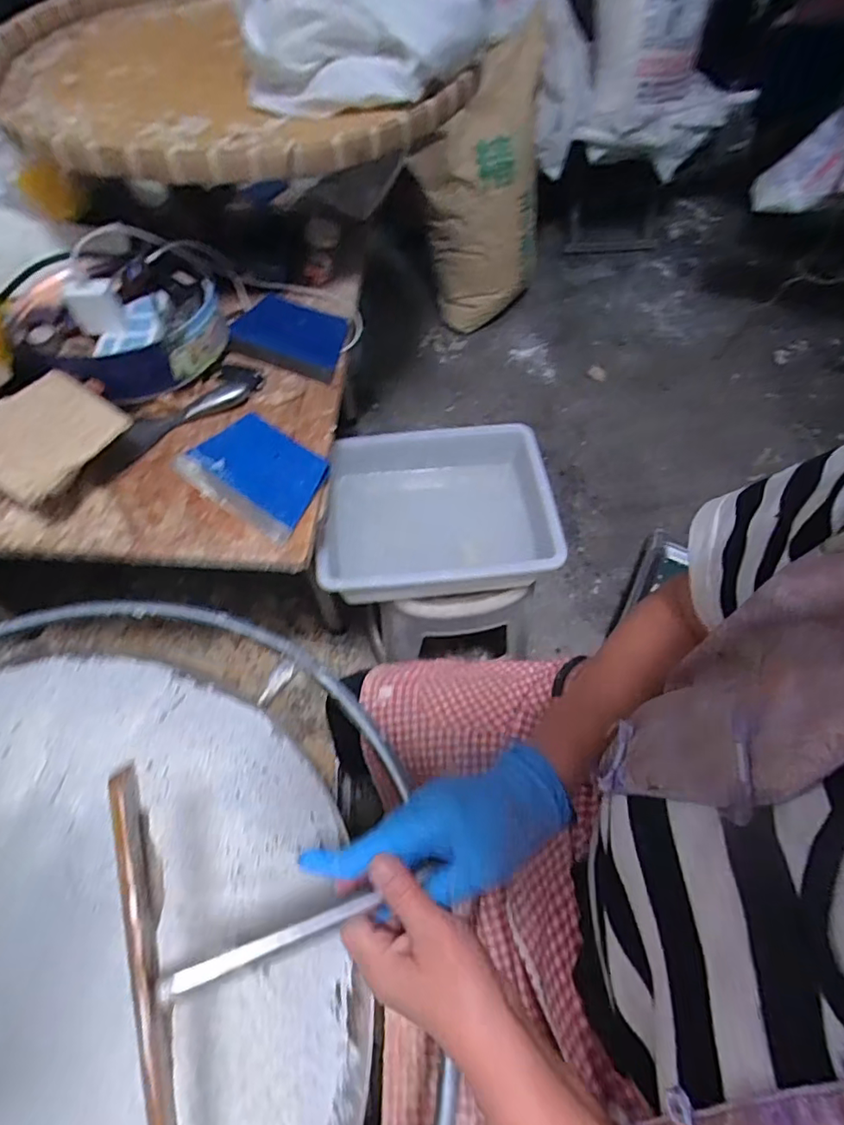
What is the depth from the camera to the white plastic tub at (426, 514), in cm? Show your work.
Opposite edges: (315, 552), (562, 527)
Real span parallel to the image plane ≈ 39.5 cm
Span in pixels = √((562 − 315)² + (552 − 527)²) = 248 px
Focal length ≈ 540 px
Depth = focal length × real span ÷ span in pixels = 540 × 39.5 ÷ 248 = 86.0 cm
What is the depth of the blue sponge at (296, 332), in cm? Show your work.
Opposite edges: (237, 317), (342, 355)
Real span parallel to the image plane ≈ 16.5 cm
Span in pixels = √((342 − 237)² + (355 − 317)²) = 112 px
Depth = focal length × real span ÷ span in pixels = 540 × 16.5 ÷ 112 = 79.6 cm
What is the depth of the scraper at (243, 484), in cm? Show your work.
Opposite edges: (179, 455), (295, 529)
Real span parallel to the image plane ≈ 17.3 cm
Span in pixels = √((295 − 179)² + (529 − 455)²) = 138 px
Depth = focal length × real span ÷ span in pixels = 540 × 17.3 ÷ 138 = 67.7 cm
